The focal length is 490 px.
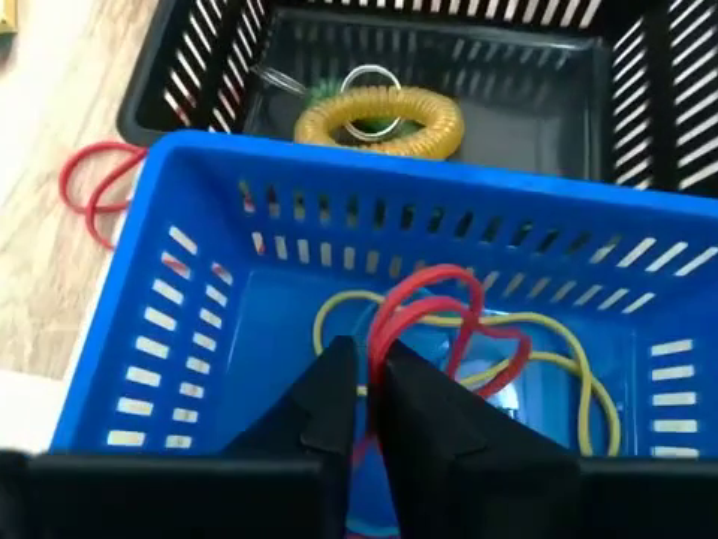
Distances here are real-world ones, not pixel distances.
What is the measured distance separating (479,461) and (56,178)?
17.9cm

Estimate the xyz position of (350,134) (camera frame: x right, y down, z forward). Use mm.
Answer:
(-3, -47, 167)

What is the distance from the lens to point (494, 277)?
0.492ft

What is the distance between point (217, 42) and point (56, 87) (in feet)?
0.27

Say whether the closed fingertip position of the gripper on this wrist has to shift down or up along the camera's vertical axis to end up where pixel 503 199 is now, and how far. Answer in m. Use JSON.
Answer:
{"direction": "up", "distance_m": 0.034}

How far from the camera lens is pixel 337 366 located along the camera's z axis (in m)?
0.09

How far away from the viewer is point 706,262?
123mm

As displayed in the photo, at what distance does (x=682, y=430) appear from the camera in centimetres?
13.2

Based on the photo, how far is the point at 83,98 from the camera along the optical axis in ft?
0.60

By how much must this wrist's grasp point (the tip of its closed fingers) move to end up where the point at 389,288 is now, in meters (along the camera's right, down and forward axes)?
(0.008, -0.013, 0.046)

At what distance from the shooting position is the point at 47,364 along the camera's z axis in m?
0.15

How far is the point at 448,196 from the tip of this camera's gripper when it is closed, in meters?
0.04

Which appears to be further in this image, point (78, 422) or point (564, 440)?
point (564, 440)

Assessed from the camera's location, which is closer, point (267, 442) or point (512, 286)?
point (267, 442)

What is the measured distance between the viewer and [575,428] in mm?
144

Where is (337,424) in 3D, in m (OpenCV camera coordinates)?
(-0.003, 0.021, 0.066)

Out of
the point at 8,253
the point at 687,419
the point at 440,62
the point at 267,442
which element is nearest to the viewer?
the point at 267,442

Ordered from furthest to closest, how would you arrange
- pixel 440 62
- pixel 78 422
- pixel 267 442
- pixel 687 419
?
pixel 440 62 → pixel 687 419 → pixel 78 422 → pixel 267 442

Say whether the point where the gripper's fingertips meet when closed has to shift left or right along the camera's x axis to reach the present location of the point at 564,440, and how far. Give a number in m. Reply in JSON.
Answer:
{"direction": "right", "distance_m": 0.057}

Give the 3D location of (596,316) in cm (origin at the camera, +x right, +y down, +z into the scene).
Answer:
(7.1, 1.4, 15.3)

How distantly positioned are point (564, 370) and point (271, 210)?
0.10 metres

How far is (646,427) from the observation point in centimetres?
14.2

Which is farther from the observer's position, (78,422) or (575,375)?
(575,375)

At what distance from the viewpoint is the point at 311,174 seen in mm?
112

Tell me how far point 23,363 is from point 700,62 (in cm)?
22.3

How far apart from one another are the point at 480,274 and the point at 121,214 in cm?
12.3

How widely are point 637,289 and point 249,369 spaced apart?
0.371 feet
